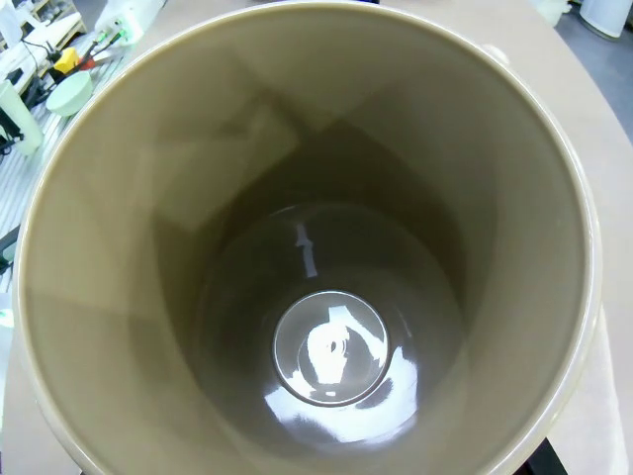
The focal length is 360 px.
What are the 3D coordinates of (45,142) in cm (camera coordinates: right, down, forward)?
(-56.5, -21.1, 56.0)

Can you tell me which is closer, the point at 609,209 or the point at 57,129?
the point at 609,209

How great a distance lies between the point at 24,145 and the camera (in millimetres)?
529

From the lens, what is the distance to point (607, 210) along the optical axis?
223 millimetres

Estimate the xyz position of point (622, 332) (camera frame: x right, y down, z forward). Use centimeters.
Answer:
(21.0, 6.0, 18.2)

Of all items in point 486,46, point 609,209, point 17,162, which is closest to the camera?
point 609,209

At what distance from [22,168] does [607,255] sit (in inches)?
35.69

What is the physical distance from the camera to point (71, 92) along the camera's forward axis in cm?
54.6

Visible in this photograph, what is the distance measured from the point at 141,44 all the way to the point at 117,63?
13.88 inches

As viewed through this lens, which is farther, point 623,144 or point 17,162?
point 17,162

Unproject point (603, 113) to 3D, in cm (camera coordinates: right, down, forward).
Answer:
(29.2, -13.7, 27.1)

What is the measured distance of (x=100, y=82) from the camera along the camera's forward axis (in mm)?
627

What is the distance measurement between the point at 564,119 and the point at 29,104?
0.978 meters

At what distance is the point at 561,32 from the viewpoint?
1.808 meters

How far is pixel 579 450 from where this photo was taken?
14.1cm

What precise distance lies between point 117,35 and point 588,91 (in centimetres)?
89.3

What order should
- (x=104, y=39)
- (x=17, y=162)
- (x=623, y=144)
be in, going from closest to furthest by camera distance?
1. (x=623, y=144)
2. (x=17, y=162)
3. (x=104, y=39)

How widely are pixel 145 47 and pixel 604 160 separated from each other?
555mm

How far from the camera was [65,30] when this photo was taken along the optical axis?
29.01 inches

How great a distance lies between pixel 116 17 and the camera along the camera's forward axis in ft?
1.989

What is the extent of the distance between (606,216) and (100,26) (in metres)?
0.996

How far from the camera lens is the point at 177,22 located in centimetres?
42.2
